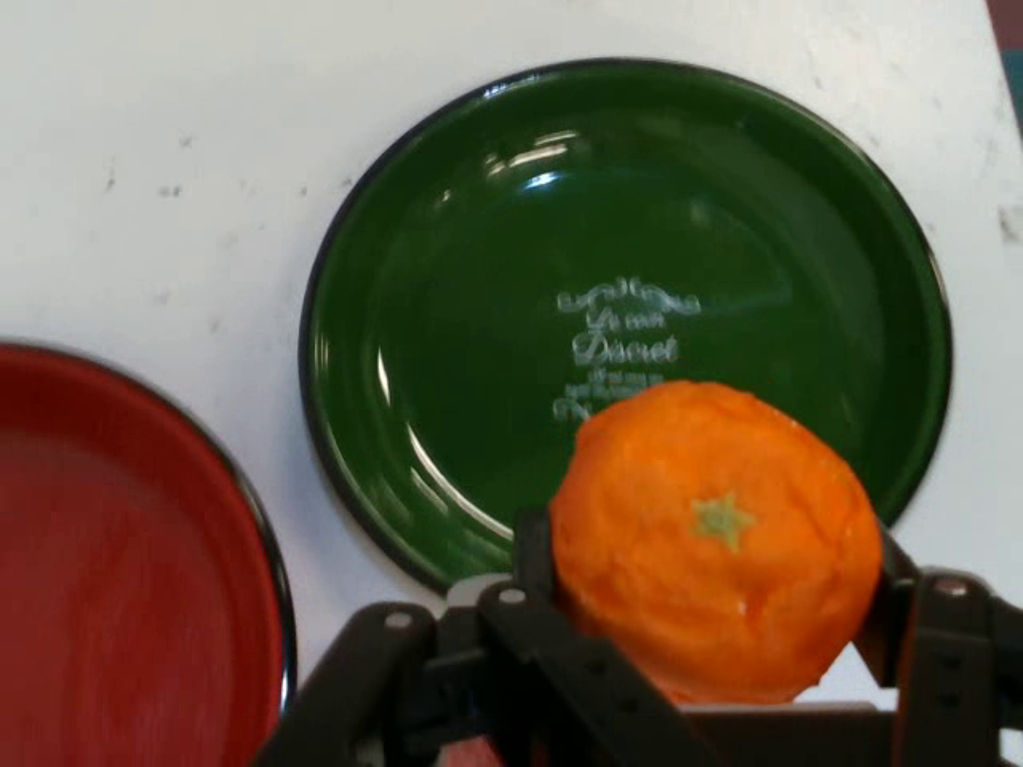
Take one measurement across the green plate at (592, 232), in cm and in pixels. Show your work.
True size ≈ 22.6 cm
Opposite edges: (299, 355), (933, 263)
Size in pixels = √((933 - 299)² + (355 - 263)²) = 641 px
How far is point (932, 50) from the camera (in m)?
0.406
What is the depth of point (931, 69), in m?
0.403
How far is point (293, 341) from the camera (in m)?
0.376
